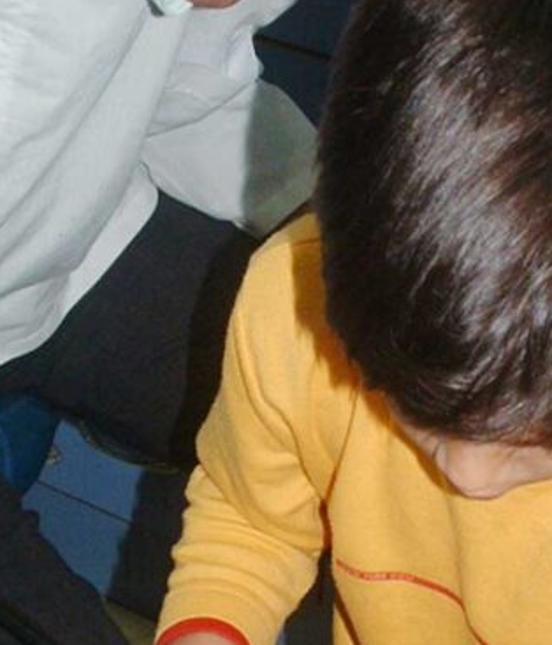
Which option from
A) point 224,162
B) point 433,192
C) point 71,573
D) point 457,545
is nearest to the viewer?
point 433,192

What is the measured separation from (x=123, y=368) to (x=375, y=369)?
671mm

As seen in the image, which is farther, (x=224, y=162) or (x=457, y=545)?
(x=224, y=162)

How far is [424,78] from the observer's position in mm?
763

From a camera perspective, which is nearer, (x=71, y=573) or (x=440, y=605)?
(x=440, y=605)

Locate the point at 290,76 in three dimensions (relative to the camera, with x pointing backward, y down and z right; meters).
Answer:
(-1.66, -0.22, 0.01)

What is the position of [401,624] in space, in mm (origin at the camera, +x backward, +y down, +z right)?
(-1029, 168, 70)

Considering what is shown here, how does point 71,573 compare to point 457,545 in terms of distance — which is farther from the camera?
point 71,573

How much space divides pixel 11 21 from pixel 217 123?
0.32 metres

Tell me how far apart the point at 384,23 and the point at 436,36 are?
0.11ft

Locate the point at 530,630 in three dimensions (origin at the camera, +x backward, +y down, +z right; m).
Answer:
(-0.96, 0.16, 0.13)

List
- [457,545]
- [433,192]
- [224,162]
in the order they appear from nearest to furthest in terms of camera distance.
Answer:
1. [433,192]
2. [457,545]
3. [224,162]

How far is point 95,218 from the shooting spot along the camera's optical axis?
1.38m

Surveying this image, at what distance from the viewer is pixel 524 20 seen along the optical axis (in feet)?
2.51

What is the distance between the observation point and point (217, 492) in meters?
1.07

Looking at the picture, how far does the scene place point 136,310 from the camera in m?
1.46

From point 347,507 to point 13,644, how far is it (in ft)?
1.00

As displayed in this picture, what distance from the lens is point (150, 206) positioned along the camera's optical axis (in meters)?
1.51

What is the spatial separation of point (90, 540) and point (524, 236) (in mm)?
1287

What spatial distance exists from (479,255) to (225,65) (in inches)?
29.8

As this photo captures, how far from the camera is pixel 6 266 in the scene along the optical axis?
1335 millimetres

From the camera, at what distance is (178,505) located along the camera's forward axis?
183 cm

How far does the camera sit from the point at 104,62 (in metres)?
1.26
